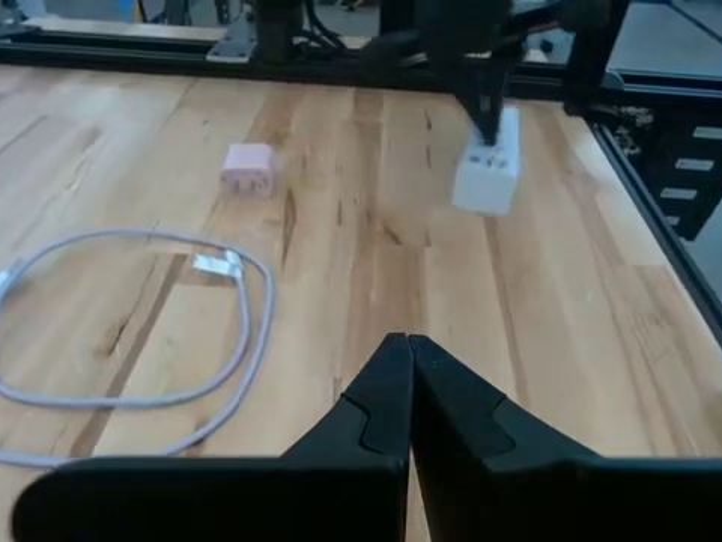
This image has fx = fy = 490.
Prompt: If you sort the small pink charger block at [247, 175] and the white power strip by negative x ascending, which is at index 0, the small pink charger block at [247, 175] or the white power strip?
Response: the white power strip

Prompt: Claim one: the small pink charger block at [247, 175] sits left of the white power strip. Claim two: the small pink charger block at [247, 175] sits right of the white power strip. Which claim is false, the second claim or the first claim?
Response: the second claim

